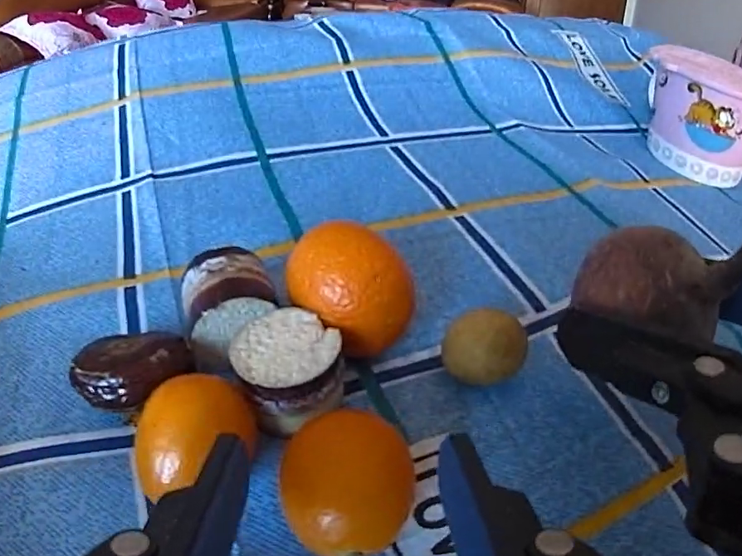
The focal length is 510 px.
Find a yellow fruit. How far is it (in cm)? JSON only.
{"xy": [349, 475], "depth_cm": 11.6}
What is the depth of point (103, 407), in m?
0.142
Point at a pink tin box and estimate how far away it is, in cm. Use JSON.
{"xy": [709, 104], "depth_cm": 25.6}
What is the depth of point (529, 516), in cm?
8.2
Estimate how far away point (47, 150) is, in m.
0.263
